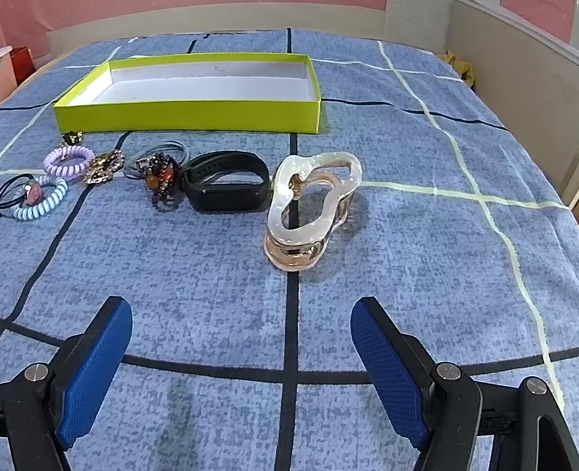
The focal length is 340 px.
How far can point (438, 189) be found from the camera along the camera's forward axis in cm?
27.1

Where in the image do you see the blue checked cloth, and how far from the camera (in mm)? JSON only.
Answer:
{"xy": [407, 230], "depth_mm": 233}

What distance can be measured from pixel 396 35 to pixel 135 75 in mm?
1331

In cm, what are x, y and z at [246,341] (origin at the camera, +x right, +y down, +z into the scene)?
(-2.1, 5.4, 16.6)

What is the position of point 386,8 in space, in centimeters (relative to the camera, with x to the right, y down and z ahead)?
(46.5, -97.5, 121.3)

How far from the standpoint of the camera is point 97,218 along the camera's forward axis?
0.216 meters

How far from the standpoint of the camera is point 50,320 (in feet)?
0.506

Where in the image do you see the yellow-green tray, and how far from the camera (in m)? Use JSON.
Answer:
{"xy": [186, 116], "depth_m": 0.292}

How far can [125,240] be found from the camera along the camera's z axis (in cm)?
20.5

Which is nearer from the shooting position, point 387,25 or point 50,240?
point 50,240

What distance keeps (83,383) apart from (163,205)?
7.09 inches

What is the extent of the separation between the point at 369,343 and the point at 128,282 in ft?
0.476

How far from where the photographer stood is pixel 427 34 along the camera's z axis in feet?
4.157

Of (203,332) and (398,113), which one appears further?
(398,113)

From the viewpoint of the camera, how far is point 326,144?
300mm

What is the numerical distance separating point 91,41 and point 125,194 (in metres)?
1.697

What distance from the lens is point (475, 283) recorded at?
0.204 m

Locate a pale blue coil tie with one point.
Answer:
(45,202)

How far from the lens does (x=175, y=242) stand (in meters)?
0.209

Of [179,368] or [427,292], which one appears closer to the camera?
[179,368]
